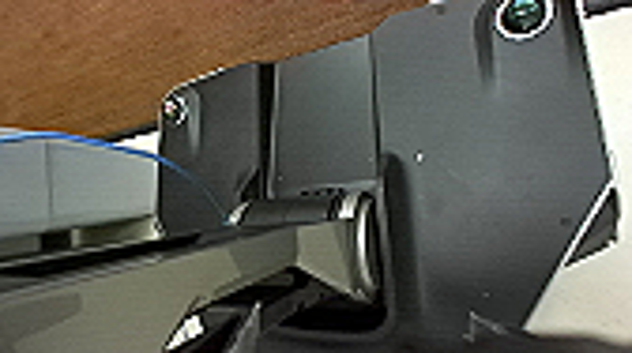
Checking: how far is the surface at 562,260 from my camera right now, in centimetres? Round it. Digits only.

34

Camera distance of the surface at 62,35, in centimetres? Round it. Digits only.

103

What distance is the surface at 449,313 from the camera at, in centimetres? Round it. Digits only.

38

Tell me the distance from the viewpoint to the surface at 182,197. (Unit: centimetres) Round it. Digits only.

60

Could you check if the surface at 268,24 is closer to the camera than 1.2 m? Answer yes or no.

yes

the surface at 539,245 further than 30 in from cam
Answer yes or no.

no

